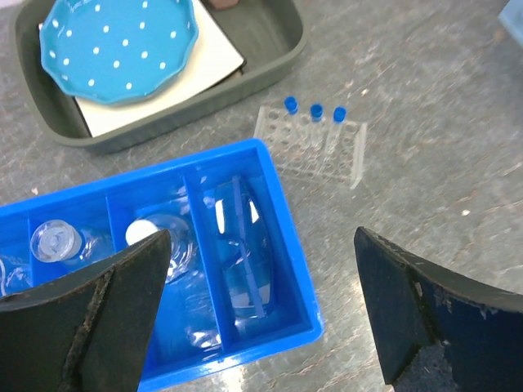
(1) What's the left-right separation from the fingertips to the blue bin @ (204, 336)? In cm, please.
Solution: 6.5 cm left
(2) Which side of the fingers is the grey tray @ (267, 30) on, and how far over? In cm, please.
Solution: 0.5 cm right
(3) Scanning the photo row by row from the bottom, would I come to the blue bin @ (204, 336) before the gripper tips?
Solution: yes
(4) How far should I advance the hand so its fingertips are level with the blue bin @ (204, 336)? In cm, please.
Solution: about 2.3 cm
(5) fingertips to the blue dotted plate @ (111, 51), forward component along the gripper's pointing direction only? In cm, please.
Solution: about 32.1 cm
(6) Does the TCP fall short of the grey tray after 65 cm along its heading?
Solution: no
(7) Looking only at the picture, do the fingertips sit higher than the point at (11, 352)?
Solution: yes
